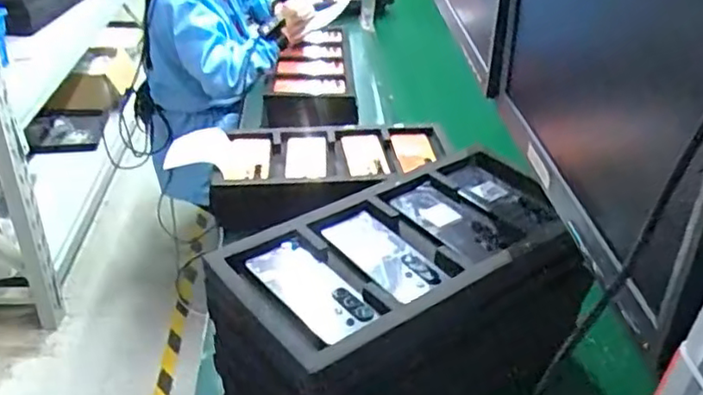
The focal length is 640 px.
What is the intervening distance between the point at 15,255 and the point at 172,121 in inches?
22.30

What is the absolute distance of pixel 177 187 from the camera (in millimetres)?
1750

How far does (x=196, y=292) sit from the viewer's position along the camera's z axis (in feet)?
6.803

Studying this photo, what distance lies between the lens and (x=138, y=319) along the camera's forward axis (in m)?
2.005

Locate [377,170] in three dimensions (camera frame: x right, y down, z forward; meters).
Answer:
(0.052, -0.055, 1.297)

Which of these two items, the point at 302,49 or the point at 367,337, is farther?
the point at 302,49

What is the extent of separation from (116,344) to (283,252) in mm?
1341

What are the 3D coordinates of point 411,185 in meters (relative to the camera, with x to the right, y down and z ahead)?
(0.087, -0.017, 0.933)

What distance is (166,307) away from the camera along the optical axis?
6.741 feet

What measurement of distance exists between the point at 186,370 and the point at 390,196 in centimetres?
136.6

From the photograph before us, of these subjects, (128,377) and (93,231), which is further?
(93,231)

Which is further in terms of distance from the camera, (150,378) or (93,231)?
(93,231)

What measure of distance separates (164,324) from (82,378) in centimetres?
29.2

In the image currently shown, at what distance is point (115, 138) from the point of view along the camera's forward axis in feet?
8.341

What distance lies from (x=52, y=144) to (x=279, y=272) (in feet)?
6.831

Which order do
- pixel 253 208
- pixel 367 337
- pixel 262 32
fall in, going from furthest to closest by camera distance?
pixel 262 32
pixel 253 208
pixel 367 337

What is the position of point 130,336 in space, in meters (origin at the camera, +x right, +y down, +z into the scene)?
(-0.678, 0.428, 1.950)

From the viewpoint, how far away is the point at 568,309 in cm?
85.4

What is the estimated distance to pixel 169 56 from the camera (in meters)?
1.692

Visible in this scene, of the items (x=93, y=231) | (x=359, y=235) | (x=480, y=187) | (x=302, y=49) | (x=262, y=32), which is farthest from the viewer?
(x=93, y=231)

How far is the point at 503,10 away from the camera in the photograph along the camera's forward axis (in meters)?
0.641

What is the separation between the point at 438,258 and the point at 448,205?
11.3 centimetres

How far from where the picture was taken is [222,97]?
1602mm
